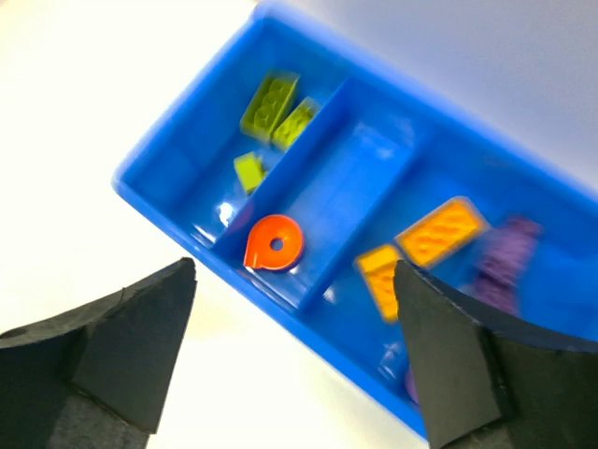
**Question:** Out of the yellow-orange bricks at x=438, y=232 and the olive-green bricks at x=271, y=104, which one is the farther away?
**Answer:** the olive-green bricks

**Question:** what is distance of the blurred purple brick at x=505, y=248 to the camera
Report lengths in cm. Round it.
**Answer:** 29cm, roughly.

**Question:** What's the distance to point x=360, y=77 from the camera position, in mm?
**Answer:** Roughly 292mm.

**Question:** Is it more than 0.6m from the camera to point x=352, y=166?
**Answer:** No

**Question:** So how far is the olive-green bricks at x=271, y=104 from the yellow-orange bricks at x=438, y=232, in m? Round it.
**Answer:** Close to 0.18m.

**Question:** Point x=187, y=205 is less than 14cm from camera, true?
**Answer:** No

